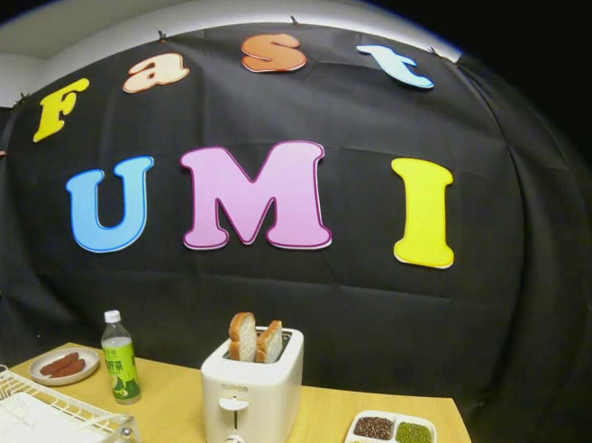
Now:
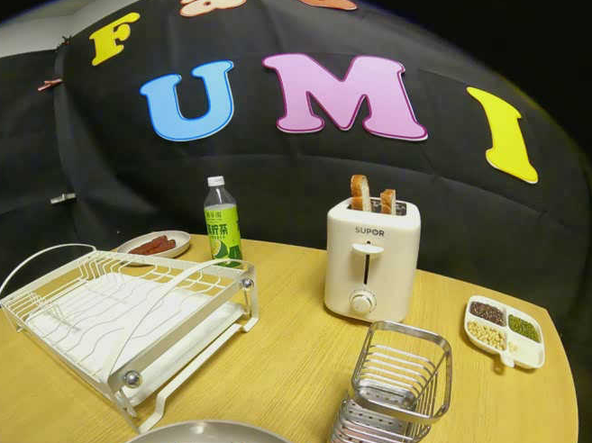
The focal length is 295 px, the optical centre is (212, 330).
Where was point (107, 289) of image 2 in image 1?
[18, 410]
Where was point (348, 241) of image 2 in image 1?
[216, 395]
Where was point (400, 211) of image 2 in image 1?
[279, 349]
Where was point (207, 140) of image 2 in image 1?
[119, 253]
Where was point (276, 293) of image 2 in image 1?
[165, 426]
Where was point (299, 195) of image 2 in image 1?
[198, 317]
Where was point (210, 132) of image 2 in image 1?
[122, 245]
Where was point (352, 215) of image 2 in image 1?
[223, 369]
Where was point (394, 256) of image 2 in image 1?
[260, 407]
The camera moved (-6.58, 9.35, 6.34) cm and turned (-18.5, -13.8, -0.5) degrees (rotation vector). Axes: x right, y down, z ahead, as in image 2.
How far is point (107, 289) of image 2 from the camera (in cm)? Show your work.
Same point in image 1: (18, 410)
Lens distortion: too large to triangulate
Depth ~ 54.9 cm
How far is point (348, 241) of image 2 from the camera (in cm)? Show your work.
Same point in image 1: (216, 395)
Lens distortion: too large to triangulate
Depth ~ 31.3 cm
